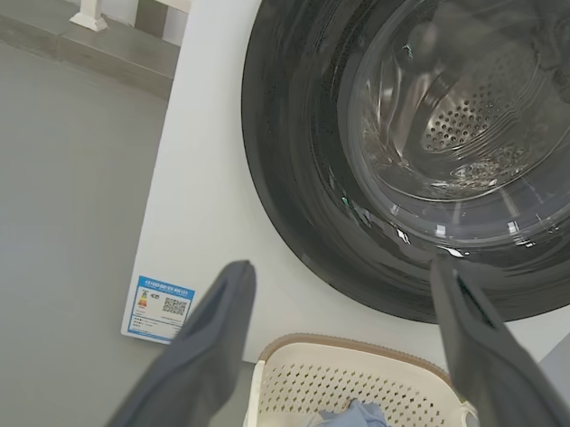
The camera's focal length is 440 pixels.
I want to know how far the door @ (285, 123) is from the camera.
(1) 188 mm
(2) 410 mm
Answer: 2
How far back from the lens is the point at (248, 202)?
(1) 52 mm
(2) 231 mm
(3) 110 mm
(4) 486 mm
Answer: 4
Check whether the point at (48, 341) lies at a greater depth than the point at (467, 81).
(1) No
(2) Yes
Answer: 2
How far is the point at (23, 344) away from the door @ (285, 123)?
(1) 438 mm
(2) 216 mm
Answer: 1
Where along the depth axis is the point at (490, 227), counting from the camera?
(1) 984 mm
(2) 264 mm
(3) 137 mm
(4) 510 mm
Answer: 4
What's the camera's distance to the point at (472, 7)?
(1) 385 mm
(2) 197 mm
Answer: 1
